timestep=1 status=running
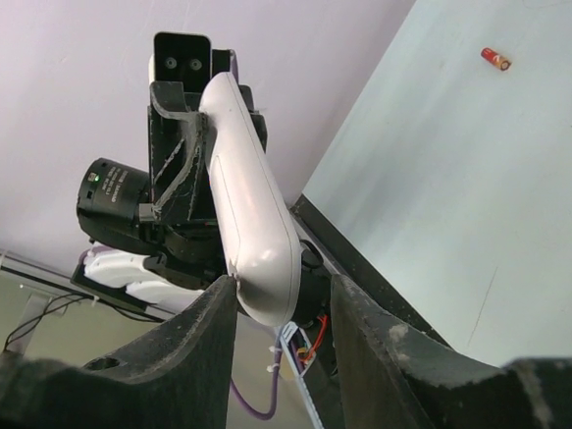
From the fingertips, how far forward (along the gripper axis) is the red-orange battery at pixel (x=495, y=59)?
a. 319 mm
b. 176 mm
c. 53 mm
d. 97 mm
a.

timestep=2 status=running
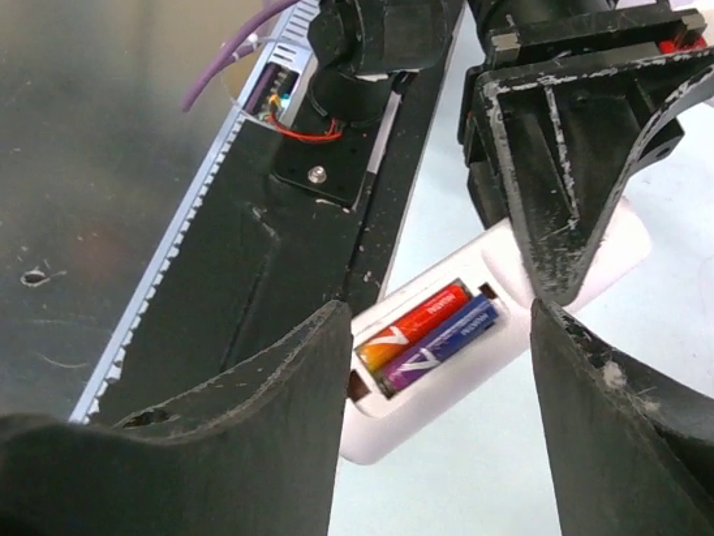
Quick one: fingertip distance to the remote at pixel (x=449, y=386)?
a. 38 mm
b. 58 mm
b.

